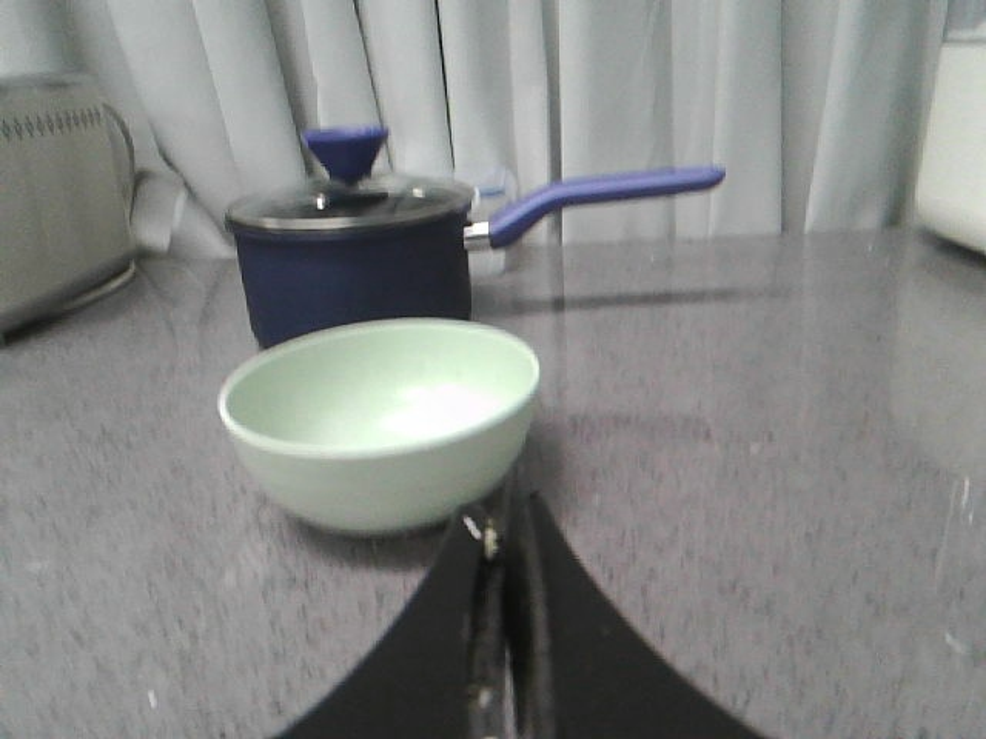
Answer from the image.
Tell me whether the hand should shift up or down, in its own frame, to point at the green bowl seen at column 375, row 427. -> down
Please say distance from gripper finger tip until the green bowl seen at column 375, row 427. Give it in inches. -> 11
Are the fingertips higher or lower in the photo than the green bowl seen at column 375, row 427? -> lower
